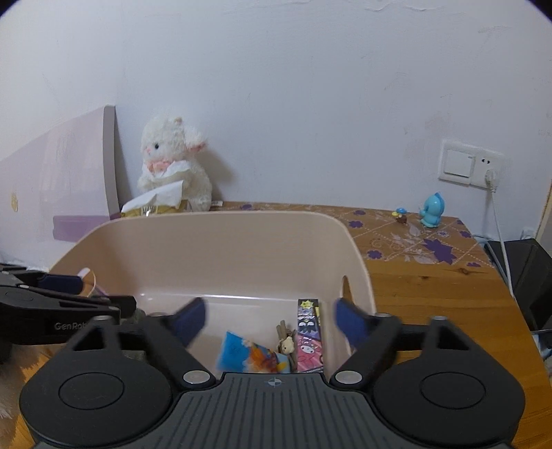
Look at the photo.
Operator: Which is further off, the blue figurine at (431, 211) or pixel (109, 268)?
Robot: blue figurine at (431, 211)
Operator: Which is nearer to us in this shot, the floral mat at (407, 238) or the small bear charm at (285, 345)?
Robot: small bear charm
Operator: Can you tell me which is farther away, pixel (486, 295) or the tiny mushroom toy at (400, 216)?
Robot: tiny mushroom toy at (400, 216)
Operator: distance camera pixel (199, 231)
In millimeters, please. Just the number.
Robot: 284
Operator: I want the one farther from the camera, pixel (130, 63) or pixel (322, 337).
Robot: pixel (130, 63)
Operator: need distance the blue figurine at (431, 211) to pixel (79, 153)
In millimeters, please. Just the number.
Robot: 895
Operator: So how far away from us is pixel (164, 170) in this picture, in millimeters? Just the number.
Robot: 470
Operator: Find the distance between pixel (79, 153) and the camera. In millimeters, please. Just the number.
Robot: 540
